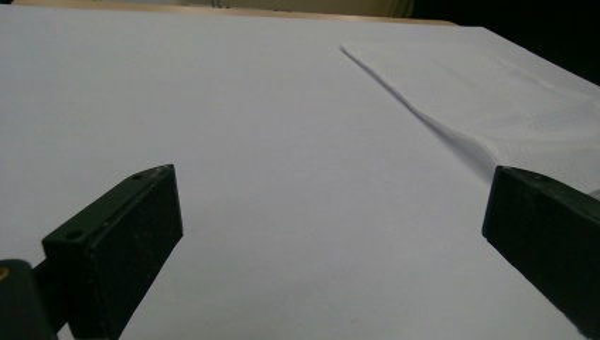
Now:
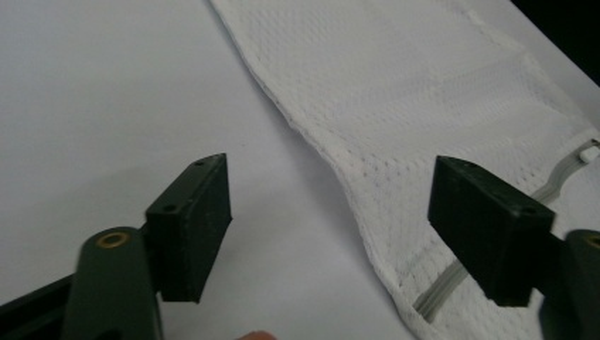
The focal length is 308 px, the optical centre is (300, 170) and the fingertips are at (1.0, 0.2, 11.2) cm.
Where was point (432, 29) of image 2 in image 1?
[515, 91]
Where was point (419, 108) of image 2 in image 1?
[519, 132]
